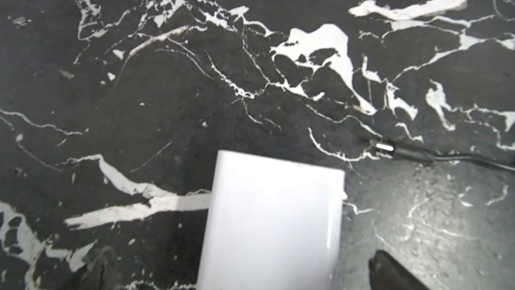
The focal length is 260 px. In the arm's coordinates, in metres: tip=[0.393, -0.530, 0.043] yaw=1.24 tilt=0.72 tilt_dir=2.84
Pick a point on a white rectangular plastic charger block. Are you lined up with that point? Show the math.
White rectangular plastic charger block: pixel (269, 260)
Spot straight below the gripper: (244, 265)
Error right in the picture ≈ 0.009 m
Error up in the picture ≈ 0.003 m
Picture right, in the arm's axes = (cos(yaw), sin(yaw)) = (cos(1.24), sin(1.24)) = (0.325, 0.946)
Picture up, in the arm's axes = (-sin(yaw), cos(yaw)) = (-0.946, 0.325)
Move = error right * picture right + error up * picture up = 0.009 * (0.325, 0.946) + 0.003 * (-0.946, 0.325) = (0.000, 0.009) m
Target = tip + move = (0.393, -0.530) + (0.000, 0.009) = (0.393, -0.521) m
Length of the move = sqrt(0.000^2 + 0.009^2) = 0.009 m
Lined up (within 0.02 m)? 0.009 < 0.02, so yes
